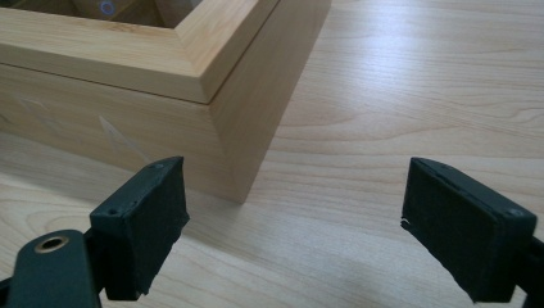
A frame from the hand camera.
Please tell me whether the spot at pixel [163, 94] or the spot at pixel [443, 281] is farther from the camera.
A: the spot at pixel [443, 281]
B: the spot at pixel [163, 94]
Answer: A
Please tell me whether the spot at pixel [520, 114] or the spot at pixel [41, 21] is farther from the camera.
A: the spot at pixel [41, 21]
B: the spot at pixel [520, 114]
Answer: B
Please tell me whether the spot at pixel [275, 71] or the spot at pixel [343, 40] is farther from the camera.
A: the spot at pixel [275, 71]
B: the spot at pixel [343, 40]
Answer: B
